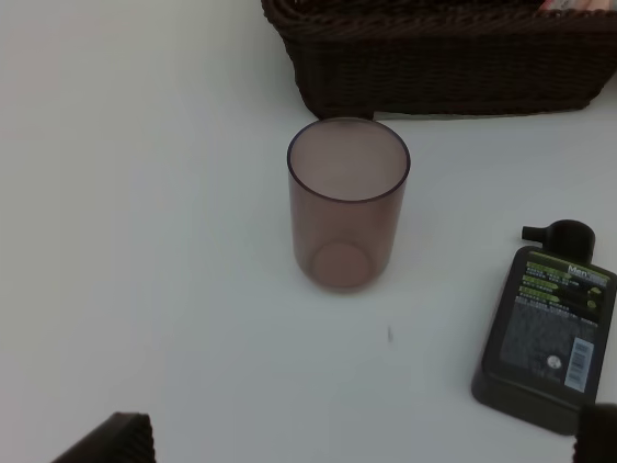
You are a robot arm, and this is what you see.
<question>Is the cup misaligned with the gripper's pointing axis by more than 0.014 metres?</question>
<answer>yes</answer>
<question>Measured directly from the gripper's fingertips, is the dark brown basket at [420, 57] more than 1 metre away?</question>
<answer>no</answer>
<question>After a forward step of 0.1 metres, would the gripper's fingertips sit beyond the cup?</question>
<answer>no</answer>
